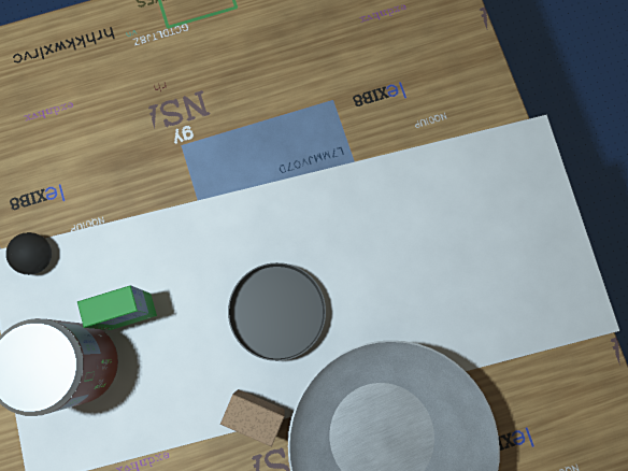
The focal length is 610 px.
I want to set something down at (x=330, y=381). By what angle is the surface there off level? approximately 57 deg
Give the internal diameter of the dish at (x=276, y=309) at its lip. approximately 9 cm
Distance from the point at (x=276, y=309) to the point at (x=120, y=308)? approximately 15 cm
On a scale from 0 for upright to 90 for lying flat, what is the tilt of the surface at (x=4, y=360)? approximately 90 deg
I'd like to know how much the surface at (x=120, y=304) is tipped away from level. approximately 0 deg
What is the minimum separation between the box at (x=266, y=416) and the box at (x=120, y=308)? approximately 10 cm
